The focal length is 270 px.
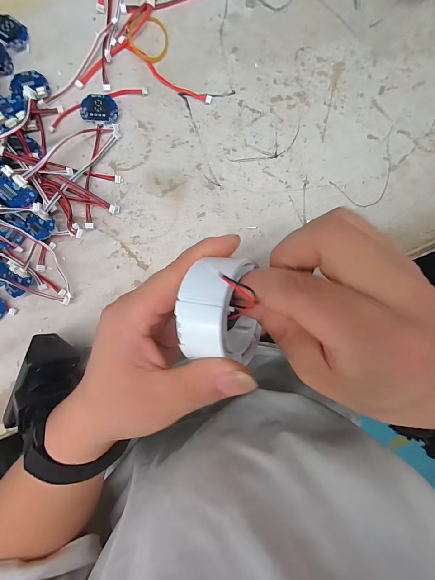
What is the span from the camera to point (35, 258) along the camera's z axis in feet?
0.730

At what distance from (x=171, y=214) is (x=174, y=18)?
15.5cm

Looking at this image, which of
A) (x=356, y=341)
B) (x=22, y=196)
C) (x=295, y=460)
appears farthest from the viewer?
(x=22, y=196)

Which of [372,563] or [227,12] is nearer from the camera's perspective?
[372,563]

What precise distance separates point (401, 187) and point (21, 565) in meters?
0.408

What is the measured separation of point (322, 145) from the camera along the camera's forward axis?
0.230 m

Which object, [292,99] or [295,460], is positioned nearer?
[295,460]

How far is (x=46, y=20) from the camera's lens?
215 millimetres

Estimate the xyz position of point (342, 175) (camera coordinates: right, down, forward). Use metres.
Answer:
(0.106, -0.098, 0.231)

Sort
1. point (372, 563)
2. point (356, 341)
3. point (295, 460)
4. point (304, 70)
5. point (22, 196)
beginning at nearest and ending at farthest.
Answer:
1. point (356, 341)
2. point (372, 563)
3. point (295, 460)
4. point (22, 196)
5. point (304, 70)

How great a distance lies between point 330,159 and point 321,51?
0.291 ft

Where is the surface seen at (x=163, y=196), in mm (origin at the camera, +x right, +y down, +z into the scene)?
(-46, -78, 227)

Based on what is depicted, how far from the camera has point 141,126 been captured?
22.3cm

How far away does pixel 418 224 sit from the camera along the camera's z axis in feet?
0.777

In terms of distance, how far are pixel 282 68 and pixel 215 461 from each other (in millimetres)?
307

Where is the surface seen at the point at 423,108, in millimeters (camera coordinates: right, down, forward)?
(176, -155, 231)

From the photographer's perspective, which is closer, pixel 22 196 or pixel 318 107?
pixel 22 196

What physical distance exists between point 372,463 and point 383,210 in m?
0.196

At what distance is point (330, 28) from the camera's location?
0.226 metres

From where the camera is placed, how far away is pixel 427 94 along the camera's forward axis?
0.759 feet

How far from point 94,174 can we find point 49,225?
0.181 ft

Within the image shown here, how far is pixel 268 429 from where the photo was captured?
0.208m

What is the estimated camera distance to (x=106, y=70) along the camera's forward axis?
21.8 cm
